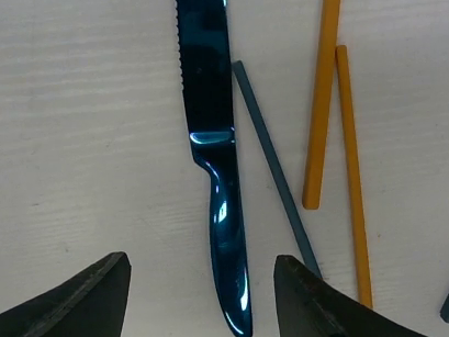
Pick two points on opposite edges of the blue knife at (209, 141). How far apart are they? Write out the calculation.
True span ≈ 1.8 cm
Edge pixels: (190, 143), (233, 140)
Span in the image = √((233 − 190)² + (143 − 140)²) = 43 px
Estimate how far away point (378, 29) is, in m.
0.165
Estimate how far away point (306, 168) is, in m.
0.189
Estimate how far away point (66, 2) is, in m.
0.158
